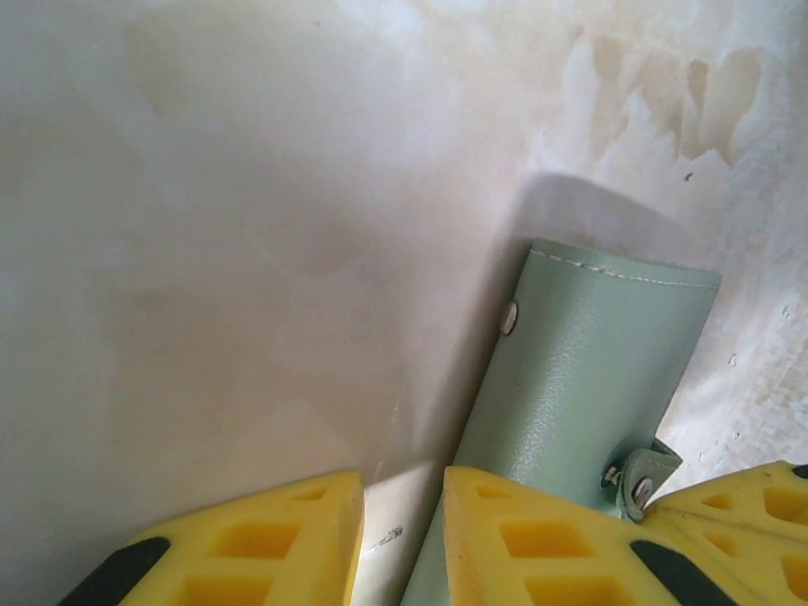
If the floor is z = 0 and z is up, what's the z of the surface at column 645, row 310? 18 mm
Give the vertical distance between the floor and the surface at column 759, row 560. 49 mm
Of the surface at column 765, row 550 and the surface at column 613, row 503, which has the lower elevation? the surface at column 613, row 503
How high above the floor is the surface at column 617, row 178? 0 mm
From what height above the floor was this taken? 58 mm
